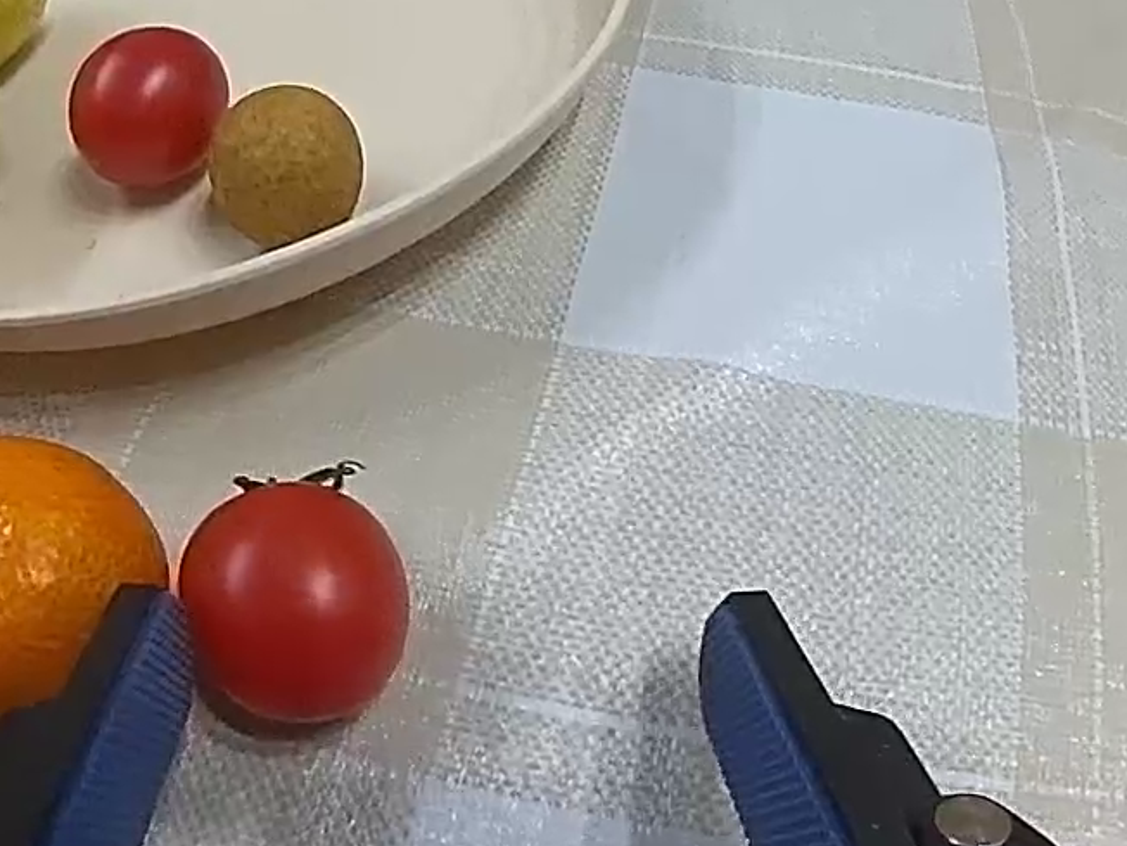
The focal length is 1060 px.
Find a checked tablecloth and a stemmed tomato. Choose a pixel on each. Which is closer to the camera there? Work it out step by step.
Checked tablecloth: at (911, 265), depth ≈ 18.7 cm
Stemmed tomato: at (296, 599), depth ≈ 12.8 cm
Depths: 12.8 < 18.7
Answer: stemmed tomato
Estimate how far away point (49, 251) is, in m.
0.203
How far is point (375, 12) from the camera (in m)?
0.242
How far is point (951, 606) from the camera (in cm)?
14.4
